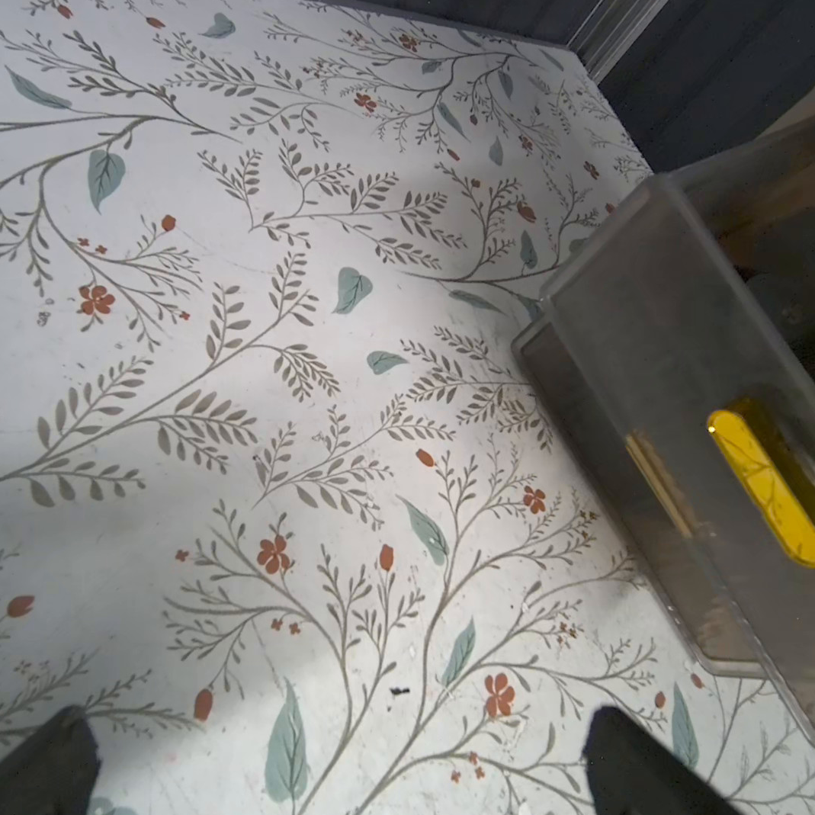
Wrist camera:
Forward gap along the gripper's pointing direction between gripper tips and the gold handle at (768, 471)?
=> Roughly 0.067 m
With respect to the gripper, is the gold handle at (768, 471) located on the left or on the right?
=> Right
